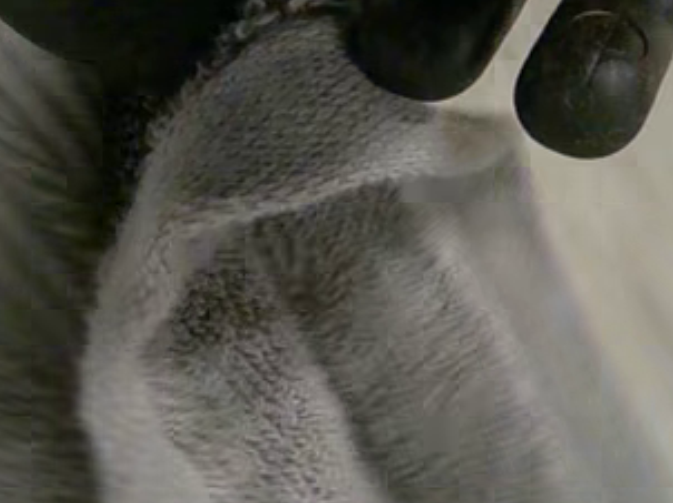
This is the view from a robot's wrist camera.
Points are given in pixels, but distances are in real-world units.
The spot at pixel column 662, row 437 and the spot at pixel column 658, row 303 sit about 8.4 cm from each other.
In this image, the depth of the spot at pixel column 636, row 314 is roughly 55.9 cm.
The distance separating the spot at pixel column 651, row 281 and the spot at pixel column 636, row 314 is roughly 2.3 cm.
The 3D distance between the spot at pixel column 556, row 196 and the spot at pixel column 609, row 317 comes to 8.2 cm.
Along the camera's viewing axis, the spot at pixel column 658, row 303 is 55.3 cm out.
